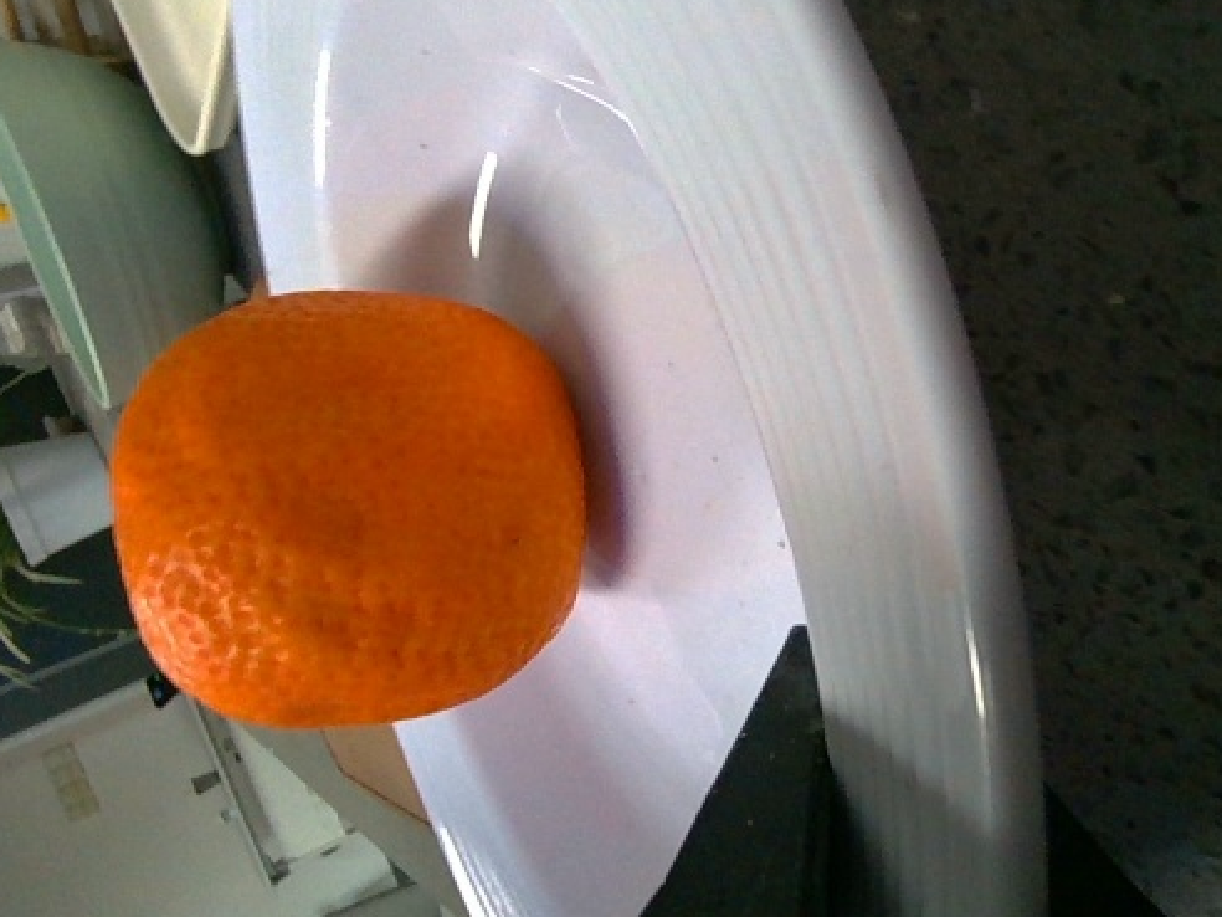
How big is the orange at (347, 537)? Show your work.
Real size ≈ 6.2 cm
Endpoints: (347, 291), (347, 721)
Apparent size = 721 − 291 = 430 px
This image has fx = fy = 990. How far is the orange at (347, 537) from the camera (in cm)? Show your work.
Distance from the camera = focal length × real size / apparent size = 990 × 6.2 / 430 = 14.3 cm
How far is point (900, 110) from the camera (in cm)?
10.1
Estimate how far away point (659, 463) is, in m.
0.15
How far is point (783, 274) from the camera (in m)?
0.07
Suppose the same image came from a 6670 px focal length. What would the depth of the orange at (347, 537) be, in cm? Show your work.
Distance from the camera = focal length × real size / apparent size = 6670 × 6.2 / 430 = 96.2 cm
